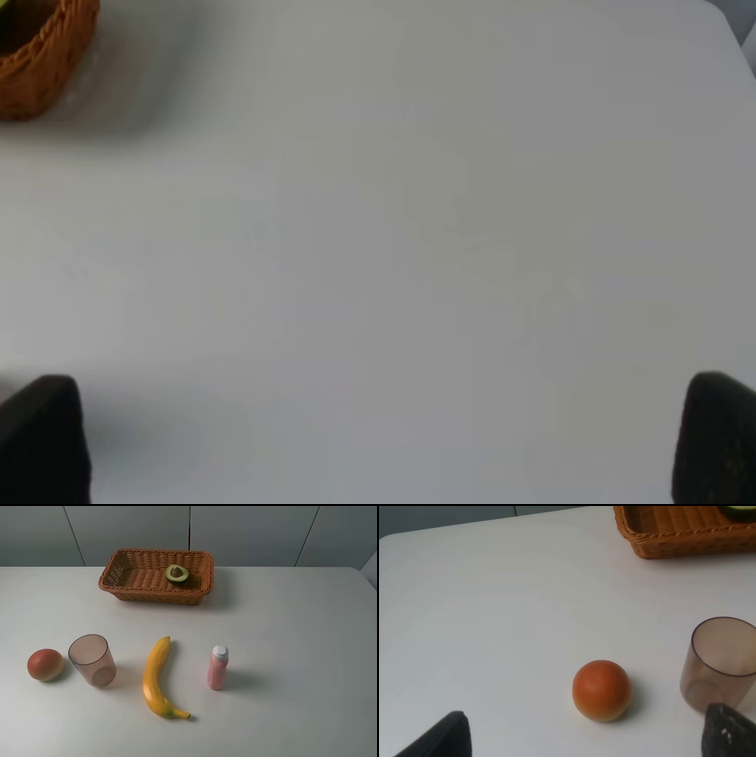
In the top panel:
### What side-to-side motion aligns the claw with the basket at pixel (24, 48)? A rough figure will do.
Probably 8 in to the left.

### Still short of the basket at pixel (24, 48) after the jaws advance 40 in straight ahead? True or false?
False

